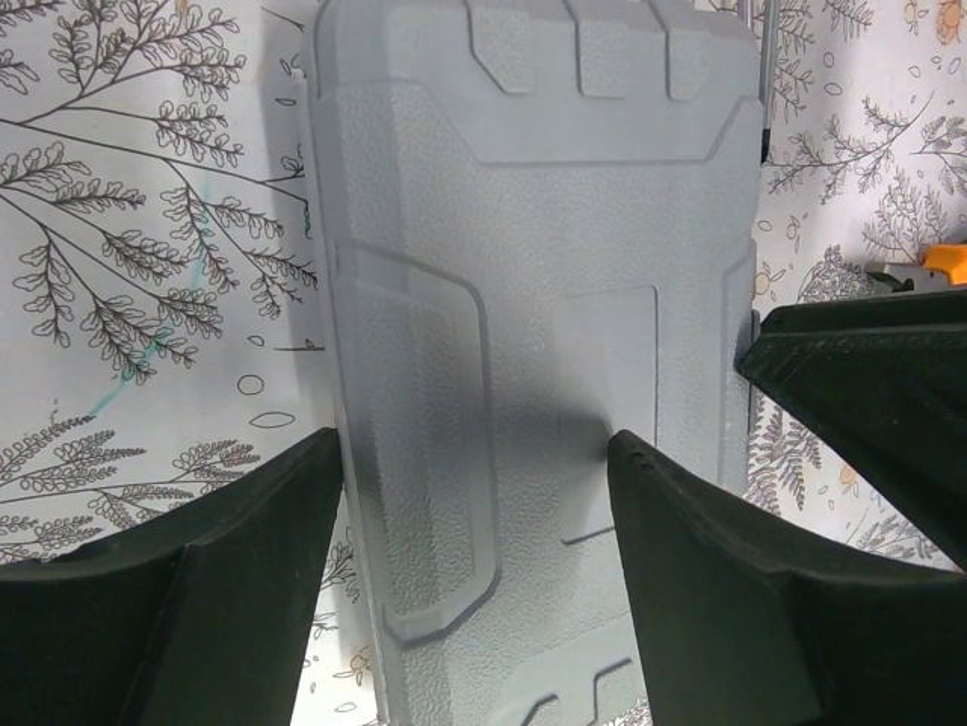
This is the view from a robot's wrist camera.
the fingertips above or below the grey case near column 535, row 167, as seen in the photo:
Below.
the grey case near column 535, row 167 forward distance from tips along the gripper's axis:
3.4 cm.
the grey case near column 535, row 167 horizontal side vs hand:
Right.
